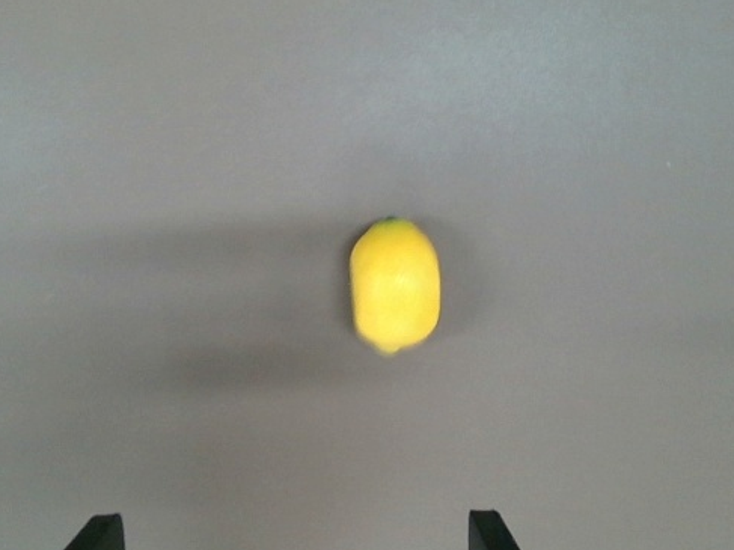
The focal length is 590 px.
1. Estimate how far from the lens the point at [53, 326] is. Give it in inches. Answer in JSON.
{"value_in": 17.5}
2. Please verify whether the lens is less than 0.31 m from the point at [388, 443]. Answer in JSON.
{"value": false}
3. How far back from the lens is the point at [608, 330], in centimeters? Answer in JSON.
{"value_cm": 43.6}
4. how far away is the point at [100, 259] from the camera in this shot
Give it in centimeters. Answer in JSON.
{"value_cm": 43.3}
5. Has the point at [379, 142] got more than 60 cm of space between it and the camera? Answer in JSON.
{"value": false}
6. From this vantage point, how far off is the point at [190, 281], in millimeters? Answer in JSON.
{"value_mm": 435}
